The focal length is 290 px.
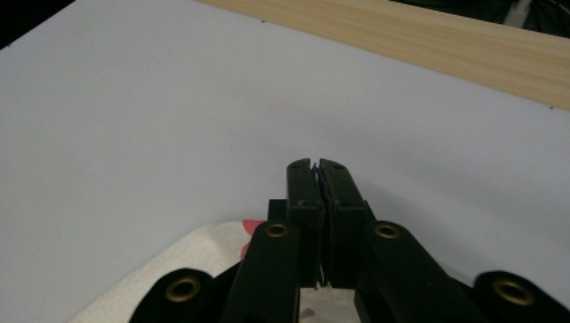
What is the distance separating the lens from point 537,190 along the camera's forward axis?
0.458ft

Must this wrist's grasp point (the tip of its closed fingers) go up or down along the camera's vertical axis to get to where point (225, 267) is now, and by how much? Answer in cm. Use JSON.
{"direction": "down", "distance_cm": 4.0}

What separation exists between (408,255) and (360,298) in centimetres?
2.0

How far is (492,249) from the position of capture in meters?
0.128

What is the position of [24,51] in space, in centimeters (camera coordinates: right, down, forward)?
(-23.4, -9.9, 26.2)

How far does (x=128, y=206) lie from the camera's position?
0.538 feet

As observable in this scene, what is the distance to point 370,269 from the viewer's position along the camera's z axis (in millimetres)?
63

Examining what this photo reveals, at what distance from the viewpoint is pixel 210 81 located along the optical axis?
0.211 meters

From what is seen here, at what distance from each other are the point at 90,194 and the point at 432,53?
260 mm

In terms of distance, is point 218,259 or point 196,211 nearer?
point 218,259

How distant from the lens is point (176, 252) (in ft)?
0.474

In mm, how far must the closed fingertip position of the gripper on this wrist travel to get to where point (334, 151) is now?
58

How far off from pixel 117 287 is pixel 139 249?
19 mm

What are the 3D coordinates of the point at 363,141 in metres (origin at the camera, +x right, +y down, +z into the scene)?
(0.045, -0.011, 0.166)

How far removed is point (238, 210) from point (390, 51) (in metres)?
0.179

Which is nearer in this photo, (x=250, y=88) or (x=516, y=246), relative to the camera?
(x=516, y=246)

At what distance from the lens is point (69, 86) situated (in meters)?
0.229

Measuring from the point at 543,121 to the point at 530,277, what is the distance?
8.9 cm

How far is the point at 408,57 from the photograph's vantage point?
230 millimetres

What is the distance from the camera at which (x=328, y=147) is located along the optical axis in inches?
6.60

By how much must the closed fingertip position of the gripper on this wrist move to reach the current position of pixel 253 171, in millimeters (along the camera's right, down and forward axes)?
(-26, -1, 53)

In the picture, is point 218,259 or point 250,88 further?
point 250,88

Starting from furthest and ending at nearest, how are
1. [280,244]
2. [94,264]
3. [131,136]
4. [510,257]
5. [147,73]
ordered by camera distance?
[147,73]
[131,136]
[94,264]
[510,257]
[280,244]

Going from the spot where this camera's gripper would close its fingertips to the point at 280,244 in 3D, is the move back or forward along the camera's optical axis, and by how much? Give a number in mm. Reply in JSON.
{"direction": "back", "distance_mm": 46}

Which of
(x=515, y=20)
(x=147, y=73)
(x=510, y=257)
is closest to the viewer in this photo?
(x=510, y=257)

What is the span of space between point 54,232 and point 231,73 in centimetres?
14.6

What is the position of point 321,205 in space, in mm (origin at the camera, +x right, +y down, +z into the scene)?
(10, 12, 77)
